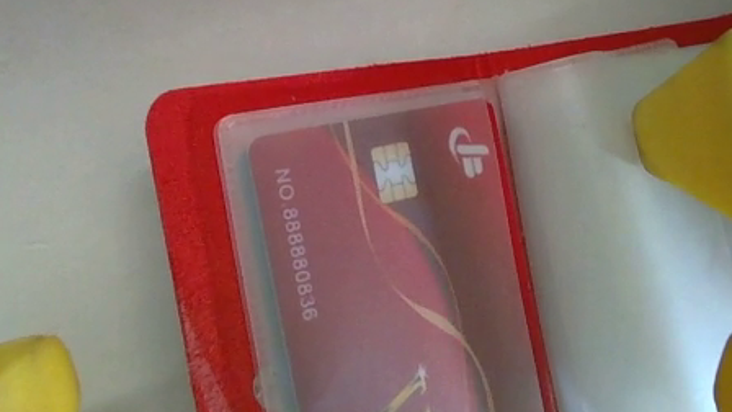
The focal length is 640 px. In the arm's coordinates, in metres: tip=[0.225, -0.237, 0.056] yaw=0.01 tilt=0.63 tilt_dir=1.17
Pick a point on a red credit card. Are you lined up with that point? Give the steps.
Red credit card: pixel (384, 210)
Spot straight below the gripper: (356, 337)
Offset right in the image: about 0.006 m
Offset up in the image: about 0.022 m
Image right, in the arm's axes = (cos(yaw), sin(yaw)) = (cos(0.01), sin(0.01)) = (1.000, 0.010)
Image up, in the arm's axes = (-sin(yaw), cos(yaw)) = (-0.010, 1.000)
Move = offset right * image right + offset up * image up = 0.006 * (1.000, 0.010) + 0.022 * (-0.010, 1.000) = (0.006, 0.022) m
Goal = tip + move = (0.225, -0.237) + (0.006, 0.022) = (0.231, -0.215) m
Distance to move = sqrt(0.006^2 + 0.022^2) = 0.023 m
Lined up (within 0.02 m)? 0.023 >= 0.02, so no
